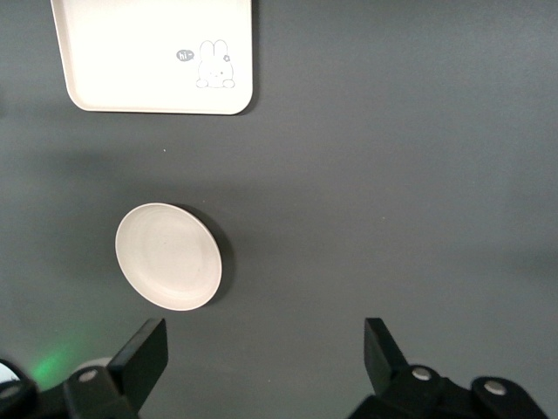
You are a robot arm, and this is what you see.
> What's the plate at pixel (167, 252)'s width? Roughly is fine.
196 millimetres
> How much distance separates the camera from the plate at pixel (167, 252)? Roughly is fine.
586 millimetres
